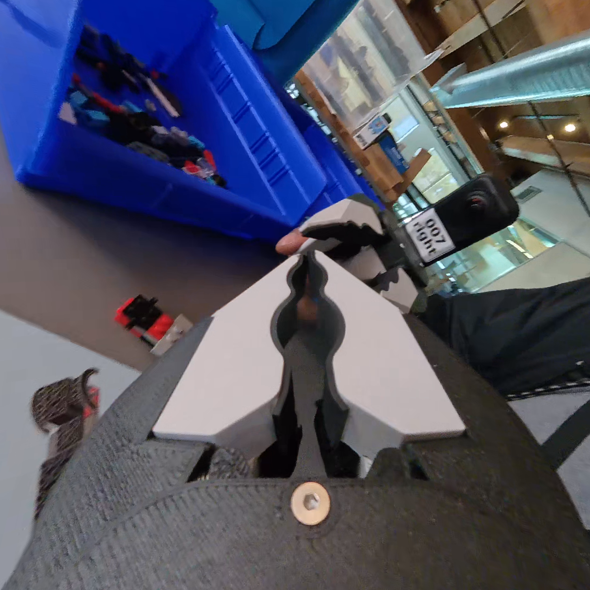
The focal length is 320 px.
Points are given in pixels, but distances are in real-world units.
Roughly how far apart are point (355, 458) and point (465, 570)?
22.1 centimetres

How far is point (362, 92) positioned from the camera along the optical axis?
1483mm

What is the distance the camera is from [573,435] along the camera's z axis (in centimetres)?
27.5

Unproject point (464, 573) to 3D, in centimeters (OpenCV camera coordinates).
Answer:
(2.3, 3.8, 4.3)

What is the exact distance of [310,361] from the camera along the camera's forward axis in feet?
0.98

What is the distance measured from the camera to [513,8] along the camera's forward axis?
3412 mm

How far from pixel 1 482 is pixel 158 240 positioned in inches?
6.33

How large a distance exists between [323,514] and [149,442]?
0.120 feet

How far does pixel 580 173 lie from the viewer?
4202mm

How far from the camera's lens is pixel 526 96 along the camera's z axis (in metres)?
3.12

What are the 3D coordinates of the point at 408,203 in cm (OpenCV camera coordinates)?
(133.5, -106.9, 358.5)

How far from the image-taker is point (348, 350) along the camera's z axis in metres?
0.08

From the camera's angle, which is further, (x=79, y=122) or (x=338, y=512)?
(x=79, y=122)

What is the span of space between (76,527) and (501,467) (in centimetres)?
7.4

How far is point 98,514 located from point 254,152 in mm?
337

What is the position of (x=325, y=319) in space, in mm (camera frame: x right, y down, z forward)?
(11, 8, 108)

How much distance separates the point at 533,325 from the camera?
35.3cm

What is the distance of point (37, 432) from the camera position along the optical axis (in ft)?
0.40

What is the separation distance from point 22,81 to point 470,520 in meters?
0.24
